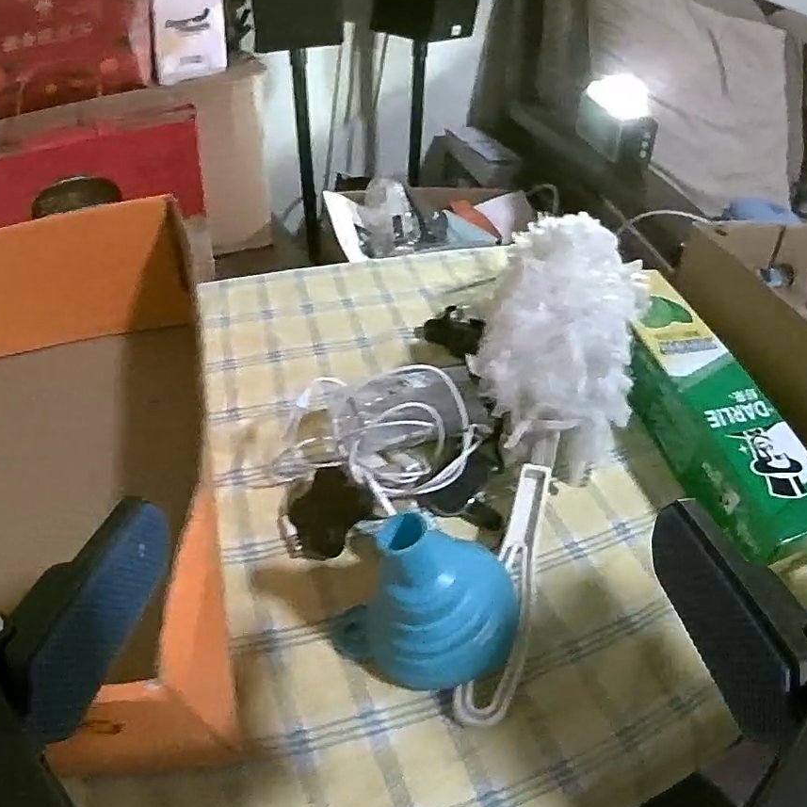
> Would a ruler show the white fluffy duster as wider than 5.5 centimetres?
Yes
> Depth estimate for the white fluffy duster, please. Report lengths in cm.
25.9 centimetres
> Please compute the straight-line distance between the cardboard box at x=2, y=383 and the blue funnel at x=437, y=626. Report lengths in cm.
32.8 centimetres
